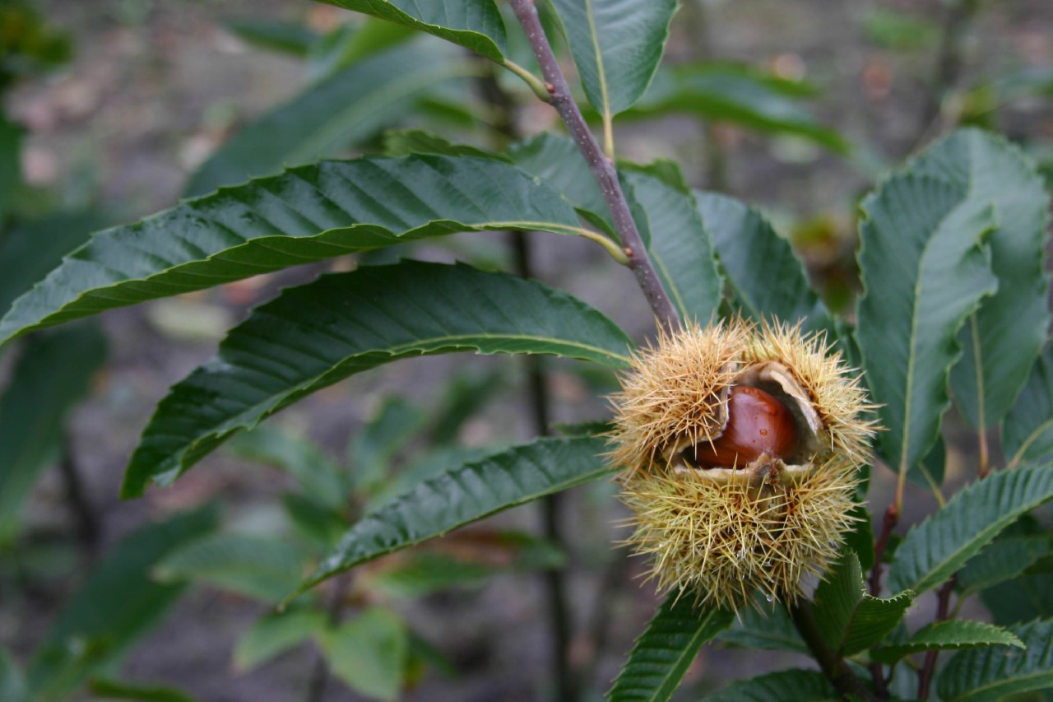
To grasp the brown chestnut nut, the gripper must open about 2.4 centimetres.
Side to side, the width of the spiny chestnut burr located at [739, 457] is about 6.4 centimetres.
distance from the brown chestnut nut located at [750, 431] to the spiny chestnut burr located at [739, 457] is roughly 0.6 centimetres
